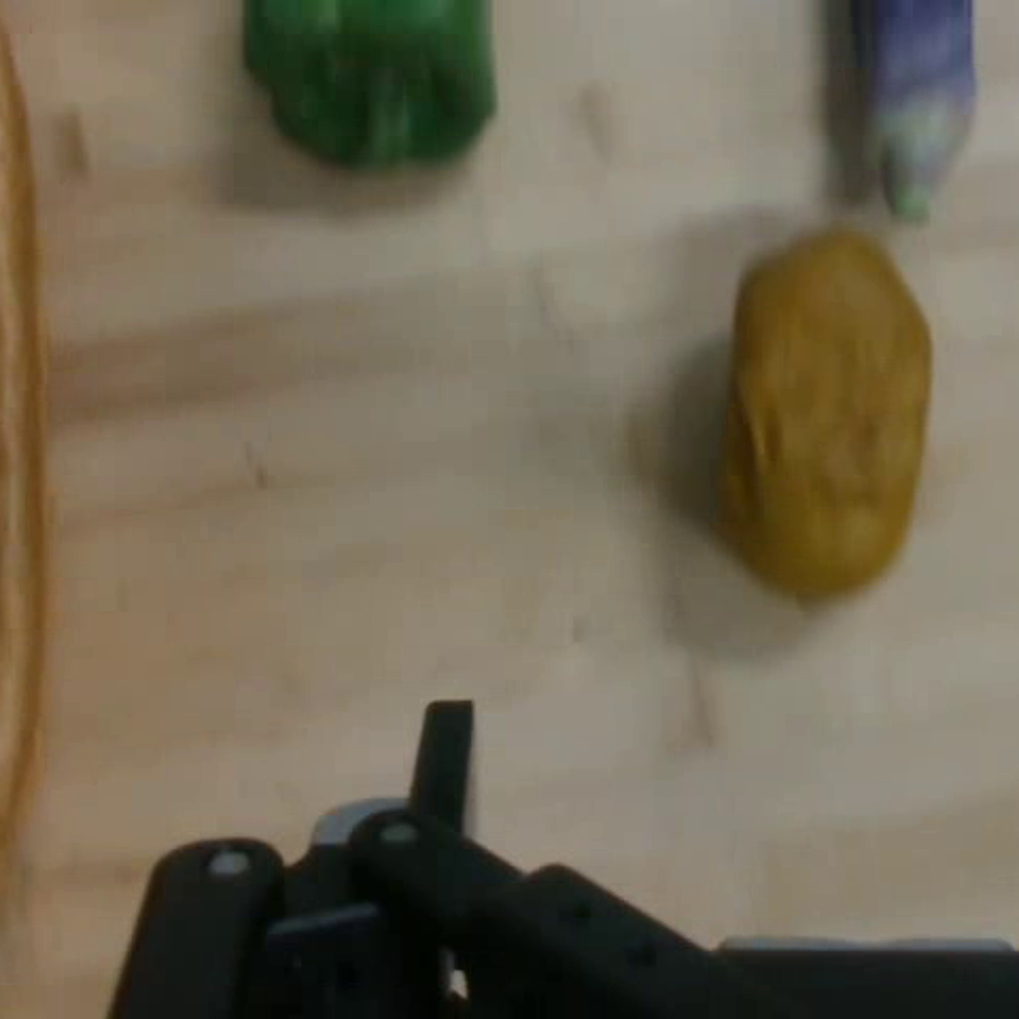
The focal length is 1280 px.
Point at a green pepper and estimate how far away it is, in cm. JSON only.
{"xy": [368, 75], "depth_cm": 34.0}
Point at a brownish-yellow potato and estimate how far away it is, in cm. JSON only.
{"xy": [826, 412], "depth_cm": 30.7}
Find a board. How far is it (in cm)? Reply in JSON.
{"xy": [389, 533], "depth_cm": 35.6}
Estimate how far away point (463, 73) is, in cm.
33.2
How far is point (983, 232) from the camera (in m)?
0.37
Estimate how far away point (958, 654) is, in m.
0.35
